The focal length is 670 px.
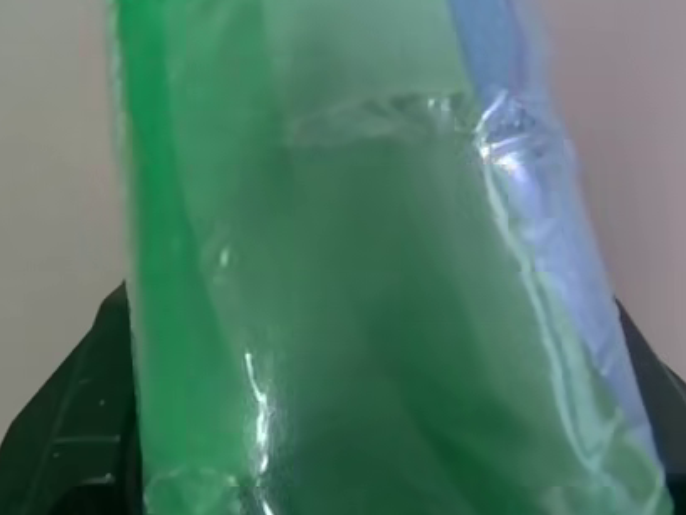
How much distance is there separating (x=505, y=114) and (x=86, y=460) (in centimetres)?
5.1

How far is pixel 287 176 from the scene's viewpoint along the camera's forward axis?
61 mm

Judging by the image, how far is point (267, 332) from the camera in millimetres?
60

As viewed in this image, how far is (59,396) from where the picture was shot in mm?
66

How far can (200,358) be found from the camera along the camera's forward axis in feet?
0.196

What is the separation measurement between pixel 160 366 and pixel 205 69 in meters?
0.029

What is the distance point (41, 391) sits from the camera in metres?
0.067

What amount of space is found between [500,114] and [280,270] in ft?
0.085

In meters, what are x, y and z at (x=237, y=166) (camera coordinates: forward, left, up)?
(0.061, 0.010, 0.008)

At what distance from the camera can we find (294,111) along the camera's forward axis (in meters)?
0.063

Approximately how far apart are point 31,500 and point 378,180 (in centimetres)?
4.3

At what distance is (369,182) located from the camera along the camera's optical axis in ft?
0.203

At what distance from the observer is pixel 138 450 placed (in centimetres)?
6.2

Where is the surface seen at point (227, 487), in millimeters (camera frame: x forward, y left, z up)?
(58, 10, -20)

